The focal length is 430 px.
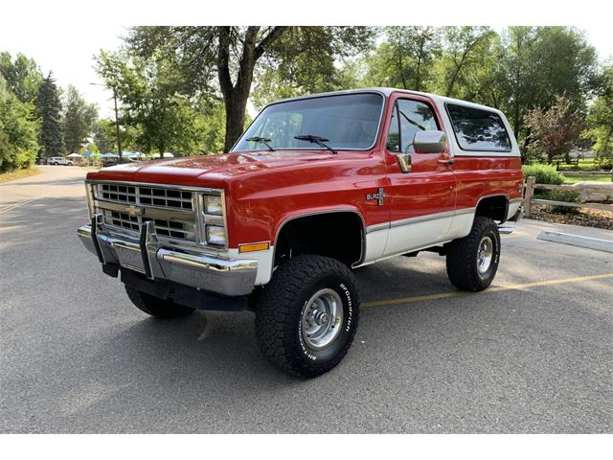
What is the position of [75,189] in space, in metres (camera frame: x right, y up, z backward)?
(-10.78, 1.90, -20.20)

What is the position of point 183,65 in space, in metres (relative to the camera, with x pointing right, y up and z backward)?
(-4.66, 6.22, -16.42)

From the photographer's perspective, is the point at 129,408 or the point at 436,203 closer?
the point at 129,408

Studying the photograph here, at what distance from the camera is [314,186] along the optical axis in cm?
315

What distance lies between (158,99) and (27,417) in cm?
3250

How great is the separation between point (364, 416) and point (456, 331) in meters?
1.72

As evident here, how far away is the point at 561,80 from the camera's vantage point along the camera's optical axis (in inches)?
1398

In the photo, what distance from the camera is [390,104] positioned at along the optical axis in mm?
3943

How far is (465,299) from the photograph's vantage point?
5031 mm

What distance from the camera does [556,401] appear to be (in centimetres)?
294

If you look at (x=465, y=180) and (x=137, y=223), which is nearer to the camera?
(x=137, y=223)

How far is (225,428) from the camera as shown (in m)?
2.64

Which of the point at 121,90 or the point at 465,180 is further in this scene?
the point at 121,90

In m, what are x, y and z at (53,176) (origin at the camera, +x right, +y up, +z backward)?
(-18.23, 3.83, -31.19)

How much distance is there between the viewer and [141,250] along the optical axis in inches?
119

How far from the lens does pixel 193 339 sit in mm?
3902

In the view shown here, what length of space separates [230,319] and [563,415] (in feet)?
9.63

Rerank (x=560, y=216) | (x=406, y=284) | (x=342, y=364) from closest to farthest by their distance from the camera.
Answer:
(x=342, y=364) → (x=406, y=284) → (x=560, y=216)

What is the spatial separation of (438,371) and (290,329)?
1.24 meters

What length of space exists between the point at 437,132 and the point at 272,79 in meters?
19.9

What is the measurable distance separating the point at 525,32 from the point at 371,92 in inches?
1677

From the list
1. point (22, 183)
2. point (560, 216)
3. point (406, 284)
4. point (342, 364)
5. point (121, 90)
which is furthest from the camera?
point (121, 90)

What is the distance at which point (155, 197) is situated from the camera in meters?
3.05
